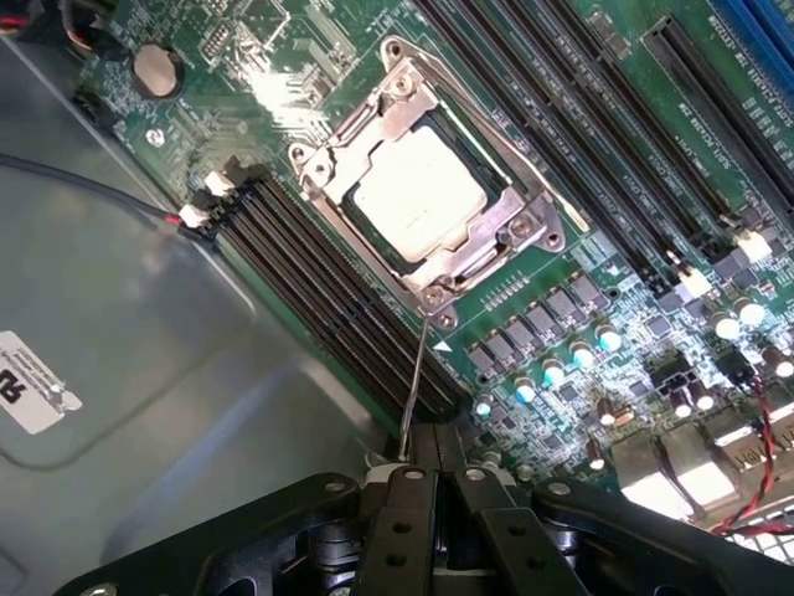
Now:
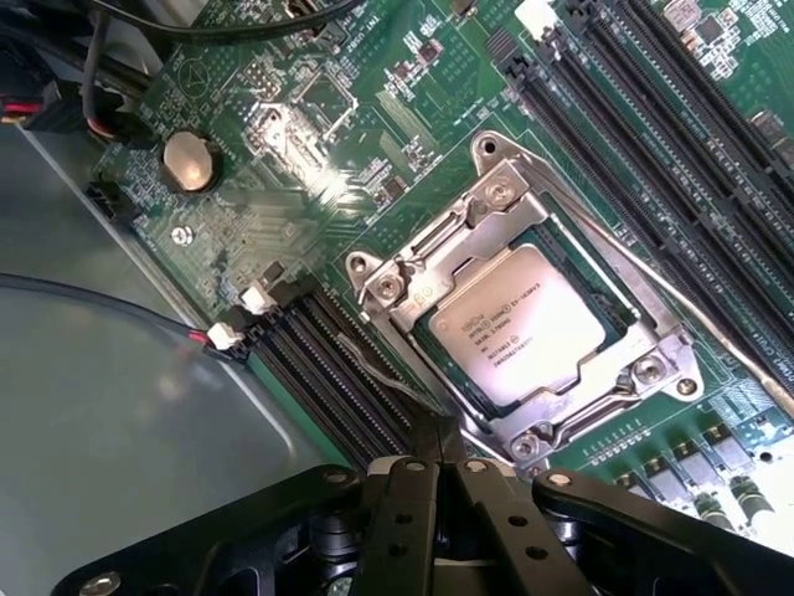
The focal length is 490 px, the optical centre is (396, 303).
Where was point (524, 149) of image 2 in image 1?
[421, 50]
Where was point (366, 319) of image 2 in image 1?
[306, 198]
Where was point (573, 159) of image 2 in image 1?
[458, 56]
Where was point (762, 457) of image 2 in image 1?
[611, 294]
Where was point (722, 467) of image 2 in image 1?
[583, 304]
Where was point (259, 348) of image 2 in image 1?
[223, 229]
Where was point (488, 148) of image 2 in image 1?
[394, 50]
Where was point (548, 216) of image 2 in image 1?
[439, 103]
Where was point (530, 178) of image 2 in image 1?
[425, 73]
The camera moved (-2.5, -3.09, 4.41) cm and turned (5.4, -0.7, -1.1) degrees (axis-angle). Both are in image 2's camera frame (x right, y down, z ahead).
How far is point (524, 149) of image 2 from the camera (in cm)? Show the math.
Same point in image 1: (421, 50)
Lens distortion: small
Without the rotation = (421, 50) rotated by (-5.4, 0.7, 1.1) degrees = (430, 106)
Parallax in x = 430 - 524 = -94 px
Pixels from centre = 430 - 396 = 34 px
Depth = (focal length * move right - pixels from centre * move ahead) / parallax = (490 * (-2.5) - 34 * 4.41) / (-94) = (-1225 - 149.94) / (-94) = -1374.94 / (-94) = 14.6 cm
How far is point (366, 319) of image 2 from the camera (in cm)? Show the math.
Same point in image 1: (306, 198)
Lens distortion: small
Without the rotation = (306, 198) rotated by (-5.4, 0.7, 1.1) degrees = (315, 244)
Parallax in y = 244 - 319 = -75 px
Pixels from centre = 244 - 303 = -59 px
Depth = (focal length * move down - pixels from centre * move ahead) / parallax = (490 * (-3.09) - (-59) * 4.41) / (-75) = (-1514.1 - (-260.19)) / (-75) = -1253.91 / (-75) = 16.7 cm
